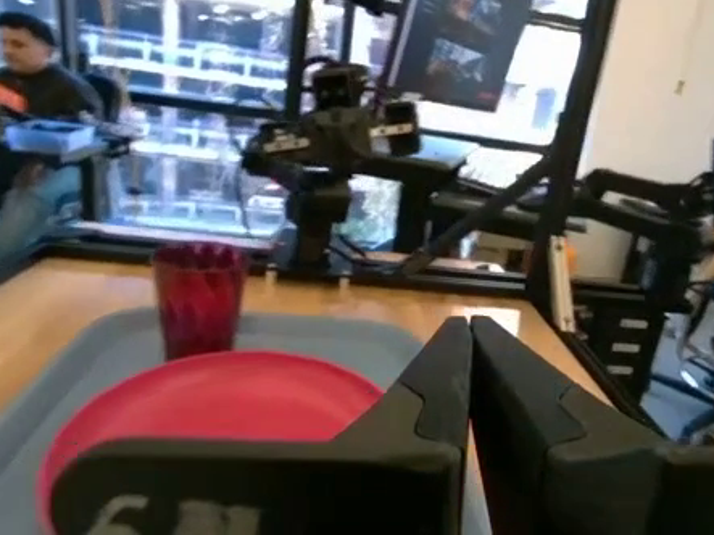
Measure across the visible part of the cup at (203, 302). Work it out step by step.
Real span ≈ 7.4 cm
Edges: (158, 302), (240, 302)
Span in the image = 240 − 158 = 82 px
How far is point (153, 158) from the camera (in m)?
3.197
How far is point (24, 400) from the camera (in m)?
0.412
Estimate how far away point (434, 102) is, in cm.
130.9
